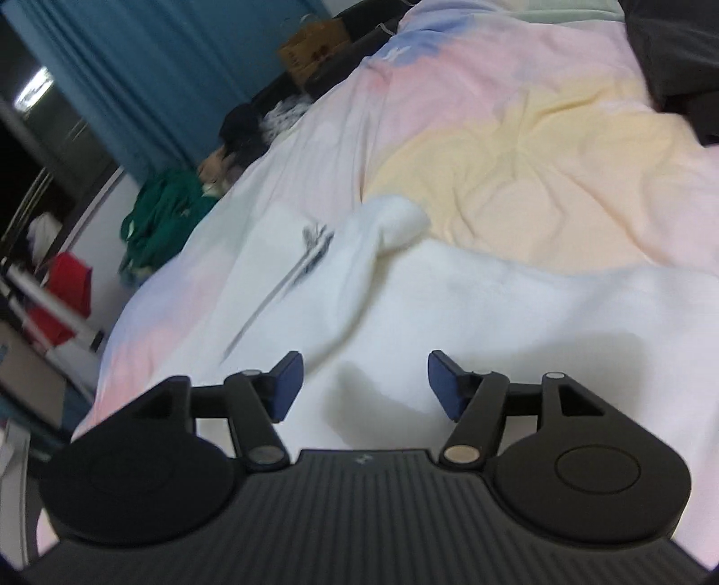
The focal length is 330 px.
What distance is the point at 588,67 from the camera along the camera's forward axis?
27.2cm

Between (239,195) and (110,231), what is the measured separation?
128.2 cm

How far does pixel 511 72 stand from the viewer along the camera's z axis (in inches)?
13.48

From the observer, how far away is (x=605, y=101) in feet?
0.787

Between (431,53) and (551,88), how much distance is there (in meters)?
0.285

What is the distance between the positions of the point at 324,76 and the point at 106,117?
1.002 metres

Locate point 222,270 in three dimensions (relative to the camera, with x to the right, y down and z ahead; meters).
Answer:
(-0.184, -0.018, 0.402)

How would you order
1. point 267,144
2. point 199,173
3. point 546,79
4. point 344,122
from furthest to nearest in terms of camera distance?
point 199,173, point 267,144, point 344,122, point 546,79

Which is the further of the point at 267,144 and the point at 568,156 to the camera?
the point at 267,144

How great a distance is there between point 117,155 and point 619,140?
1.699 meters

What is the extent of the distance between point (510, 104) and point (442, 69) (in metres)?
0.180

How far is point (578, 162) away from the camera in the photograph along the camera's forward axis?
23.0 centimetres

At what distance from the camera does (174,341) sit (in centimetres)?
35.6

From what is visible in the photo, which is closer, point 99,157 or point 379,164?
point 379,164

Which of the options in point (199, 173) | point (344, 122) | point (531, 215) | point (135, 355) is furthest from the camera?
point (199, 173)

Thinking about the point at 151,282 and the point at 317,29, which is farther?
the point at 317,29

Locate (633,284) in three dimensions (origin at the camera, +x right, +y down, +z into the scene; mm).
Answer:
(170, 0, 163)

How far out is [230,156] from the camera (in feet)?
3.995

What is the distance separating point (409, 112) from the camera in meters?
0.398

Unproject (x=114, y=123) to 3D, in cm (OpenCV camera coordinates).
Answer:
(-110.4, -70.3, 103.2)

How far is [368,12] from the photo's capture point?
1176mm

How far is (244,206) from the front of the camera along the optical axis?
472 millimetres

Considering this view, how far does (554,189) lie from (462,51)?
0.361m
